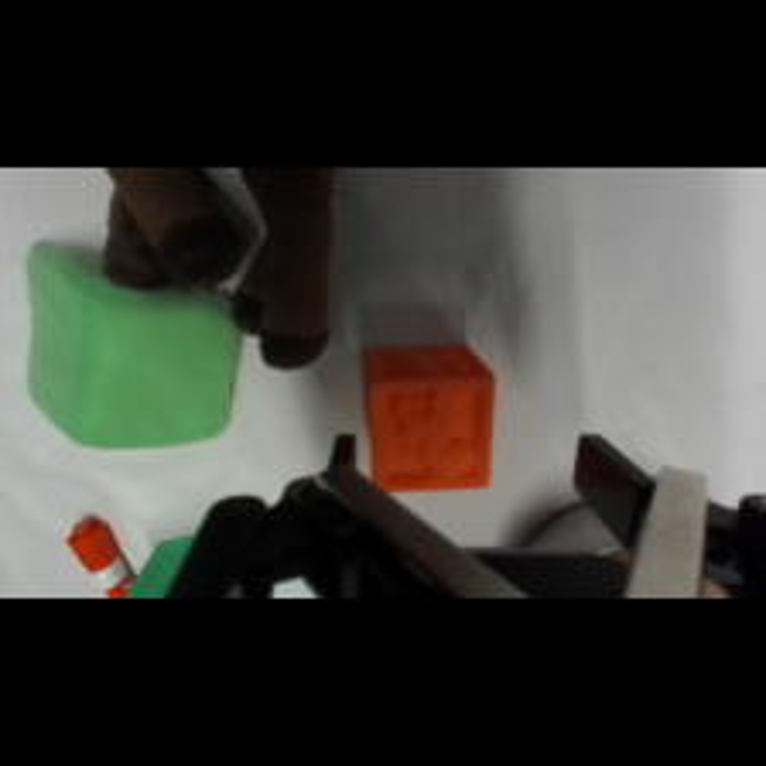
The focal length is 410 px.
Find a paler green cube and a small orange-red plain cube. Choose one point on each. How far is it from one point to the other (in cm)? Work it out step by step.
Paler green cube: at (114, 367), depth ≈ 17.0 cm
Small orange-red plain cube: at (429, 412), depth ≈ 17.7 cm
Gap in the image plane ≈ 13.2 cm
Depth gap = 17.7 - 17.0 = 0.7 cm
Distance = √(gap in the image plane² + depth gap²) = √(13.2² + 0.7²) = 13.2 cm
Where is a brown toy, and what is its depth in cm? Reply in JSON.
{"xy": [169, 227], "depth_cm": 14.2}
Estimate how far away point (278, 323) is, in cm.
16.3
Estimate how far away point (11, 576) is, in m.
0.254
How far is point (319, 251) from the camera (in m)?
0.152
